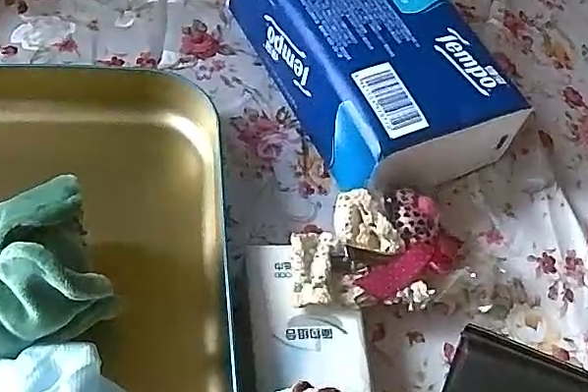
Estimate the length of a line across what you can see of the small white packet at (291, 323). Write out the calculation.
True span ≈ 4.8 cm
Endpoints: (251, 329), (361, 313)
Span in the image = sqrt((361 - 251)^2 + (329 - 313)^2) = 111 px
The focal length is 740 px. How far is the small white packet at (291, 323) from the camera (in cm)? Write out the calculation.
Depth = focal length * true span / span in the image = 740 * 4.8 / 111 = 32.0 cm
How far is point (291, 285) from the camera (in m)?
0.312
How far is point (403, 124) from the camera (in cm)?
32.2
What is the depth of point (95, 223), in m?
0.321
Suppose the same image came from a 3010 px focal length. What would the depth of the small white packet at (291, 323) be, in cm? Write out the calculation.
Depth = focal length * true span / span in the image = 3010 * 4.8 / 111 = 130.2 cm
